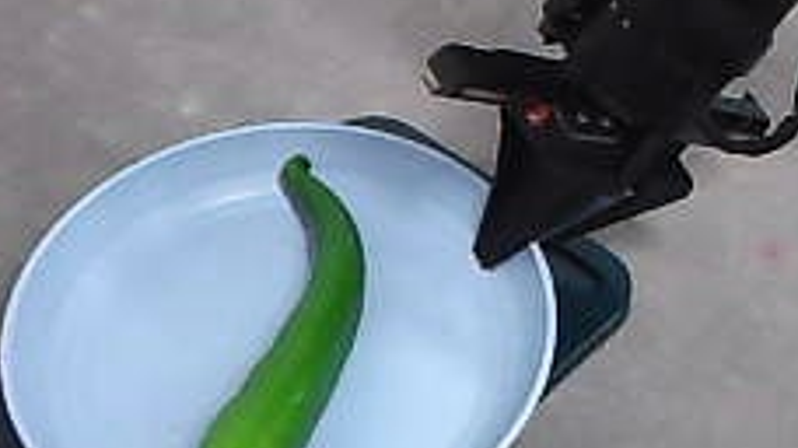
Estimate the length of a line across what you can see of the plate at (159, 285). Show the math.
Physical span ≈ 20.1 cm
Edge pixels: (0, 369), (553, 309)
Span in pixels = √((553 - 0)² + (369 - 309)²) = 556 px
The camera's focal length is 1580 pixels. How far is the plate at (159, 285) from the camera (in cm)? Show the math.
Depth = focal length × physical span / span in pixels = 1580 × 20.1 / 556 = 57.1 cm
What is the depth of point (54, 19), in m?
0.74
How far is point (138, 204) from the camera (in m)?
0.64
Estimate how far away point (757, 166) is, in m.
0.69
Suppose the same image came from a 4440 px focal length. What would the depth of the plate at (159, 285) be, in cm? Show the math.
Depth = focal length × physical span / span in pixels = 4440 × 20.1 / 556 = 160.5 cm
